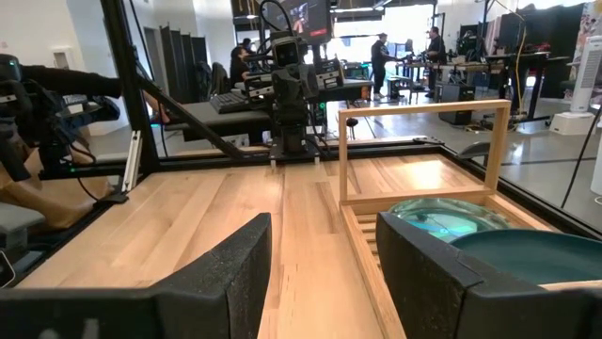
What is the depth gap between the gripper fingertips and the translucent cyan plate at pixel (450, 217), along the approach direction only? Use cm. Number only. 29.3
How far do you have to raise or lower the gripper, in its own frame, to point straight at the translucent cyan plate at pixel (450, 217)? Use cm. down by 16.3
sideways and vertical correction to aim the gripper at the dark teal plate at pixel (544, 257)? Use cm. right by 23.4, down by 13.1
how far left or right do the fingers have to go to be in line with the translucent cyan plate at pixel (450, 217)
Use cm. right by 20.7
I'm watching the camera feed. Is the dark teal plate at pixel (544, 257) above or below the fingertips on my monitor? below
